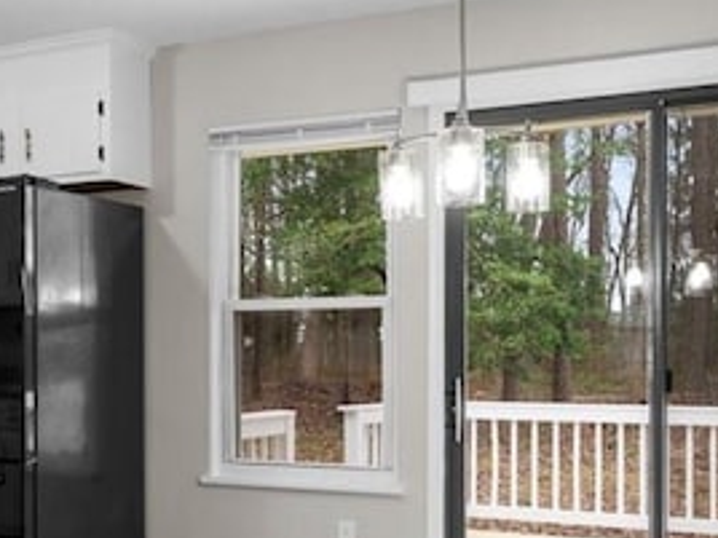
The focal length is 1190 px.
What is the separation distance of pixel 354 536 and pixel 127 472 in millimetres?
1026

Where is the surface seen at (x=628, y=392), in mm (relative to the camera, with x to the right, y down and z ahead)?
(986, 462, 4533)

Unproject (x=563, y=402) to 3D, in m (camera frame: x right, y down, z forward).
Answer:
(0.80, 0.53, 4.78)

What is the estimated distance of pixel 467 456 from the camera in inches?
185

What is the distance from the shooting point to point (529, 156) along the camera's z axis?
2.80m

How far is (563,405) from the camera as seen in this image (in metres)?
4.93

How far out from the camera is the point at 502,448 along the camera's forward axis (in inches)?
222

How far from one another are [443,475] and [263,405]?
871 mm

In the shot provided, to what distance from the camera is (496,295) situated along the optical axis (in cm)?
476

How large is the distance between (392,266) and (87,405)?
4.42 feet

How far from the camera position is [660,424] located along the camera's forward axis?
439cm

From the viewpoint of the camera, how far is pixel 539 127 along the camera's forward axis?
15.5 ft

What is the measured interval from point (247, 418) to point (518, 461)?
140 centimetres

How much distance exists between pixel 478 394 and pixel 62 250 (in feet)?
5.70

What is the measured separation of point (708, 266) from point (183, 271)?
210 cm

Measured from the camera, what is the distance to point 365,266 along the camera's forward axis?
16.1 ft

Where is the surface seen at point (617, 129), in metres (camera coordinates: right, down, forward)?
(0.95, -0.51, 4.64)

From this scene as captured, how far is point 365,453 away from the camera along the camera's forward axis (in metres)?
4.93
